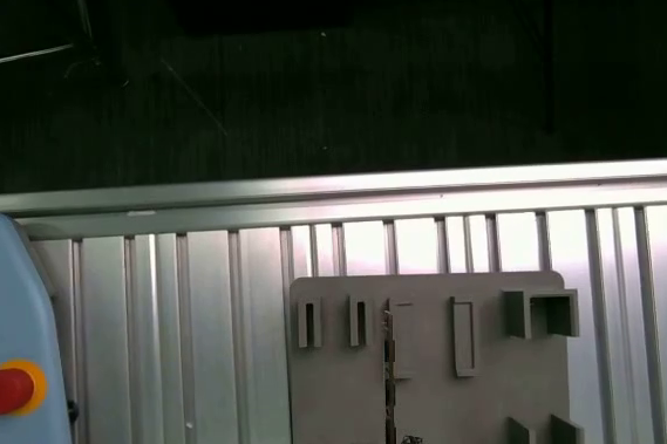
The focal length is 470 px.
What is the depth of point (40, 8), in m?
1.178
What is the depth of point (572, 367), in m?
0.354
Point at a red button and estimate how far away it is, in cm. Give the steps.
Pixel: (9, 386)
Opposite edges: (11, 369), (11, 411)
Size in the image = 411 - 369 = 42 px
Actual size ≈ 2.7 cm
Depth = focal length · actual size / size in the image = 470 · 2.7 / 42 = 30.2 cm
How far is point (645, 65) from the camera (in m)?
1.232
